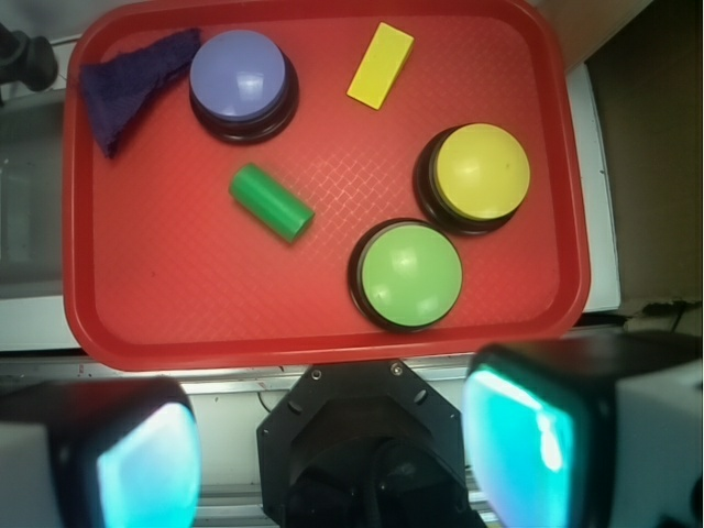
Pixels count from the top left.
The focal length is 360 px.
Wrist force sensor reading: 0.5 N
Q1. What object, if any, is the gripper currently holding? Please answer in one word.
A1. Nothing

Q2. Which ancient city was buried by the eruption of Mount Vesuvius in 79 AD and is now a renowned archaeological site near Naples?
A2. The ancient city was Pompeii.

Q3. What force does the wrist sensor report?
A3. 0.5 N

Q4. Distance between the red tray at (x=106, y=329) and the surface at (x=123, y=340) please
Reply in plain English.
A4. The actual distance between the red tray at (x=106, y=329) and the surface at (x=123, y=340) is close to 17 mm.

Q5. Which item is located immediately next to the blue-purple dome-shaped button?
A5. The dark purple cloth

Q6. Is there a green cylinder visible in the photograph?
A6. Yes, there is.

